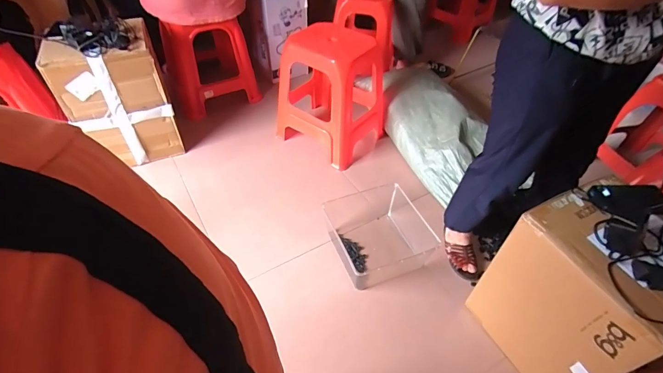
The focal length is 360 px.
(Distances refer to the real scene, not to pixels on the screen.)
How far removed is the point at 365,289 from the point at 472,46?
1551 millimetres

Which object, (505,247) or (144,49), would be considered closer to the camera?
(505,247)

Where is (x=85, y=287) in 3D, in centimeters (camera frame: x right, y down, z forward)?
(-7.0, 2.9, 10.2)

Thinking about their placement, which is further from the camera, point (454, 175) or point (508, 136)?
point (454, 175)

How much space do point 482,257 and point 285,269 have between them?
2.255 ft

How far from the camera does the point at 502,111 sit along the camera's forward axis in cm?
81.3

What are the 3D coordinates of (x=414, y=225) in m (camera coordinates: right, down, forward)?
(0.315, 0.146, 1.353)

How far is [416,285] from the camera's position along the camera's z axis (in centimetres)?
117.7

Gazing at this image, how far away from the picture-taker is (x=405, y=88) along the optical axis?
1.628 m

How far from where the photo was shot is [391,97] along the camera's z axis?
165.7 cm

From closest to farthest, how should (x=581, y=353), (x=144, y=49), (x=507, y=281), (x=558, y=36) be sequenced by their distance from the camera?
(x=558, y=36)
(x=581, y=353)
(x=507, y=281)
(x=144, y=49)

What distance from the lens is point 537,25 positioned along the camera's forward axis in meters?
0.626

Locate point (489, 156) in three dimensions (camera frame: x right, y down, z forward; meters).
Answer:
(0.394, -0.076, 0.891)

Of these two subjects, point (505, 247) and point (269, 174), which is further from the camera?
point (269, 174)

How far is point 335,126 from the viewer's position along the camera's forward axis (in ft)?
4.876

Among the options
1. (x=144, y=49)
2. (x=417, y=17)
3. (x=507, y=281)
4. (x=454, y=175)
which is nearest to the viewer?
(x=507, y=281)

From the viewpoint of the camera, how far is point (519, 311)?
954mm

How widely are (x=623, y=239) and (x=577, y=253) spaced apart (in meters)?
0.088

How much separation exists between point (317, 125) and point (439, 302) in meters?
0.866

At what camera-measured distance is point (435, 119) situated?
1.481 metres

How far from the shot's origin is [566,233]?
2.459 feet

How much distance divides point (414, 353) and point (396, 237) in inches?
17.57

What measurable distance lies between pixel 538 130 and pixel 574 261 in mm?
280
